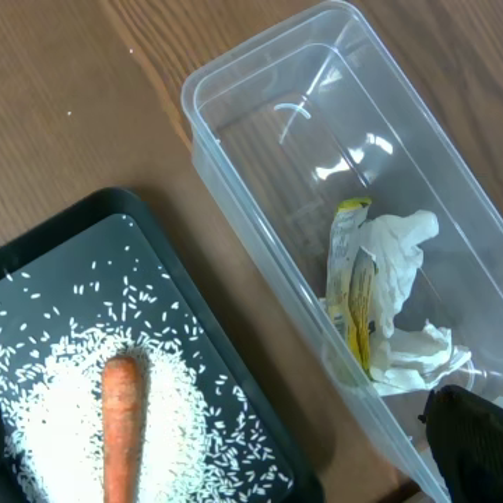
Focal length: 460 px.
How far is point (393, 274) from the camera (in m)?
0.32
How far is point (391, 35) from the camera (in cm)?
40.4
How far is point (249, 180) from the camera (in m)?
0.37
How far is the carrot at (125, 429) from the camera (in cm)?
32.3
